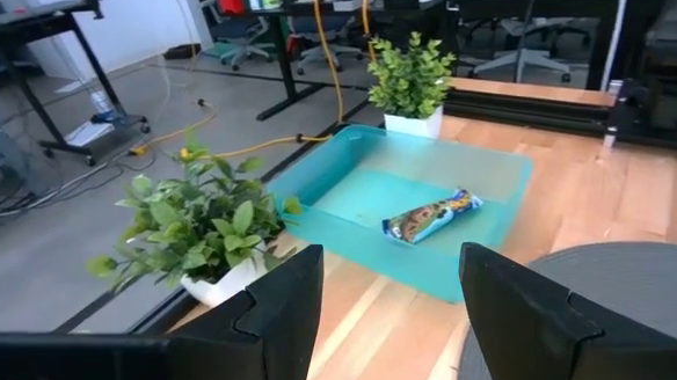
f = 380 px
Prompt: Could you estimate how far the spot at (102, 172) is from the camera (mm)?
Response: Around 2668 mm.

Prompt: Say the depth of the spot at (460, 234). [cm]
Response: Around 42.6 cm.

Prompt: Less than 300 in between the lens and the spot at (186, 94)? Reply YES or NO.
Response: YES.

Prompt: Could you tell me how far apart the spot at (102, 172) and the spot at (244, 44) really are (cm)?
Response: Around 247.6 cm.

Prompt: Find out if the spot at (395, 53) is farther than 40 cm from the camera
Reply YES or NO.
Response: YES.

